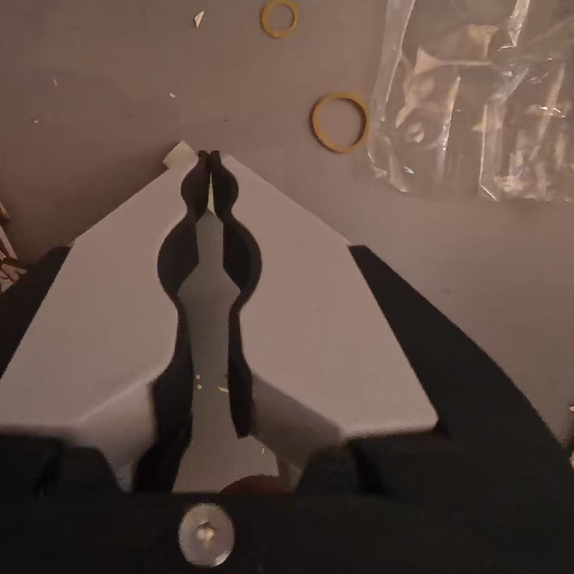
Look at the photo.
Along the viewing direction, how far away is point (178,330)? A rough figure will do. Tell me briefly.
8 cm or so.
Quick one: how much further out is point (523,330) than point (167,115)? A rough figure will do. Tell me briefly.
by 3 cm
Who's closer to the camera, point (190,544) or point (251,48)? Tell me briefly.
Point (190,544).
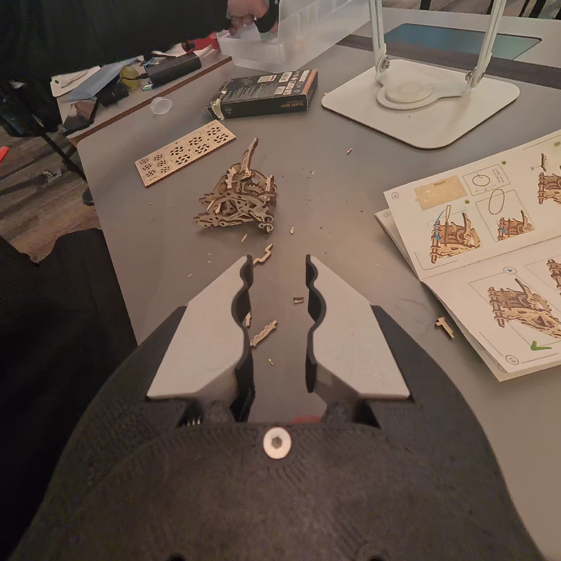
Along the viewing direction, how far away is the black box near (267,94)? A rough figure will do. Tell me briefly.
39 cm or so.
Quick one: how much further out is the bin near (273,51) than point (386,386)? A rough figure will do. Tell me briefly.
by 37 cm
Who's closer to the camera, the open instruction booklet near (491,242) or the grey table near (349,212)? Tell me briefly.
The open instruction booklet.
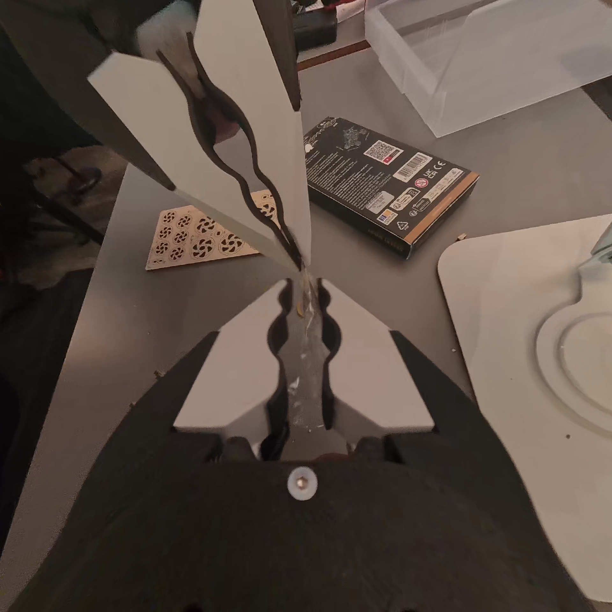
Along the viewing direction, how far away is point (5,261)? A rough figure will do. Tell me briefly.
145 cm or so.
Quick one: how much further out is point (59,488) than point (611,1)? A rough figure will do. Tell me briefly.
by 14 cm
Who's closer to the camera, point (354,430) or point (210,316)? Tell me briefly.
Point (354,430).
